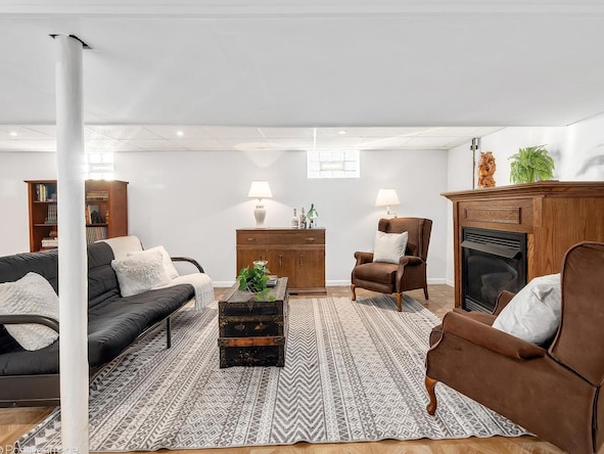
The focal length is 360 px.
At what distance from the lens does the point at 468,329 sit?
192 centimetres

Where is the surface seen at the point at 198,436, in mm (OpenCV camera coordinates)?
(-579, 1175, 2032)

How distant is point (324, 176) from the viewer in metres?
5.95

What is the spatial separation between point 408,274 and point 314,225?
1.79 m

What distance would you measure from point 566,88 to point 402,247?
9.19 ft

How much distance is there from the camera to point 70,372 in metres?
1.61

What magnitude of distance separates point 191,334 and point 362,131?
3.10 metres

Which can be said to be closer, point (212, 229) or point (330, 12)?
point (330, 12)

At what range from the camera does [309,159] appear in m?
5.92

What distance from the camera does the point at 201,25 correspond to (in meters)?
1.54

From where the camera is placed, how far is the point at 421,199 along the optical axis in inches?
231

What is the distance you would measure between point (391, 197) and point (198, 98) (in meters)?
3.63

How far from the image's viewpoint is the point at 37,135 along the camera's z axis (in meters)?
4.68

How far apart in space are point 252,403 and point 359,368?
92 cm

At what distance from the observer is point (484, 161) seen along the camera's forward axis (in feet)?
13.8

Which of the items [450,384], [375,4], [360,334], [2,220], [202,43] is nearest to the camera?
[375,4]

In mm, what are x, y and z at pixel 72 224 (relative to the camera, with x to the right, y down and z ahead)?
(-1024, -12, 1615)

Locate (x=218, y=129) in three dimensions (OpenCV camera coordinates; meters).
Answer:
(-1.02, -1.20, 4.40)

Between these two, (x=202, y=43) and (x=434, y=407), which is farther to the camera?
(x=434, y=407)

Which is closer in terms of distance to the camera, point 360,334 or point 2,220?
point 360,334

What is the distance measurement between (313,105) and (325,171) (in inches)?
124

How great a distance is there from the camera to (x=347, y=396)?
7.98 feet

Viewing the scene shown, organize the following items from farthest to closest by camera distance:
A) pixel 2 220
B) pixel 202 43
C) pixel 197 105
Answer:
1. pixel 2 220
2. pixel 197 105
3. pixel 202 43
